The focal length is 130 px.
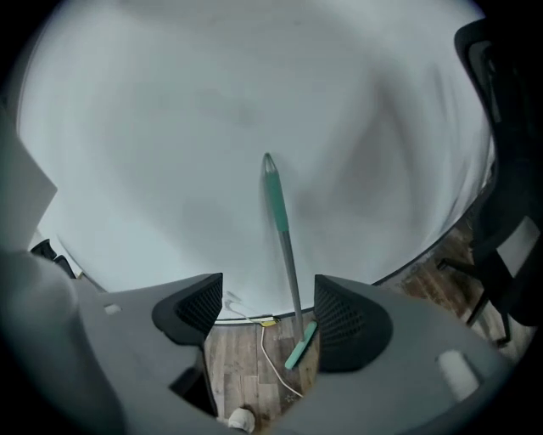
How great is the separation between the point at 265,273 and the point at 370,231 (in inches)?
10.99

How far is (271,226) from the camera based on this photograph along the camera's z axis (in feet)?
0.79

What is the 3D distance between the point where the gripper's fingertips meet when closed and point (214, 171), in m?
0.16

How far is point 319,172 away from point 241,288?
14.24 inches

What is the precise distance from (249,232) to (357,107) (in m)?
0.28

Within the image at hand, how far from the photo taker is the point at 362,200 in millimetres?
224

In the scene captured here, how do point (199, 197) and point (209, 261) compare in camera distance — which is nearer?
point (199, 197)

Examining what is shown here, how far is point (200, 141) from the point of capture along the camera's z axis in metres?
0.15

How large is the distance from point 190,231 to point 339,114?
0.33m

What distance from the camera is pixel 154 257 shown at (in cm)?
27.1

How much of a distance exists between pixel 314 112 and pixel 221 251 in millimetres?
302

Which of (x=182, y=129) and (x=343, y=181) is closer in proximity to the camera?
(x=182, y=129)

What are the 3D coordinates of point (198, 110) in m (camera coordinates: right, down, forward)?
(-0.097, -0.142, 0.131)

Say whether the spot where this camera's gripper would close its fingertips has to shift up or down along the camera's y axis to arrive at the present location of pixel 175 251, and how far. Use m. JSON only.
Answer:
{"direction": "down", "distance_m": 0.033}

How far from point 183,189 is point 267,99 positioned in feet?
0.61

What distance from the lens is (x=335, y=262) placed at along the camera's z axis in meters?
0.30

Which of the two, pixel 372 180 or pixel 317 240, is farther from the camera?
pixel 317 240

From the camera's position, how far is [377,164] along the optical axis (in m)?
0.19

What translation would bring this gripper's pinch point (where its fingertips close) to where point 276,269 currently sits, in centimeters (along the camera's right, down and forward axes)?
(2.0, 8.3, 20.0)

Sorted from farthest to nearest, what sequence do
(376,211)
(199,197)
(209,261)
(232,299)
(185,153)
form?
(232,299), (209,261), (376,211), (199,197), (185,153)

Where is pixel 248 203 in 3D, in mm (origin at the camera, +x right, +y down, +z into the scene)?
(-38, -20, 212)

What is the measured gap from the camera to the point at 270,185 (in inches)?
7.25

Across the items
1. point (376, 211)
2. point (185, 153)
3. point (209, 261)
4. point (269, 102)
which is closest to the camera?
point (269, 102)

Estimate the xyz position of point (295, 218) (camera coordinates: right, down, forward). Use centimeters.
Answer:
(4.6, 0.6, 23.4)

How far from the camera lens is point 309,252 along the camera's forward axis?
28.0cm

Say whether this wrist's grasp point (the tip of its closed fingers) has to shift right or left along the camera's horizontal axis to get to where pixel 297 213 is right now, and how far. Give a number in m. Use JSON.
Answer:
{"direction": "right", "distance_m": 0.055}

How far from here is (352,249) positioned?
0.29m
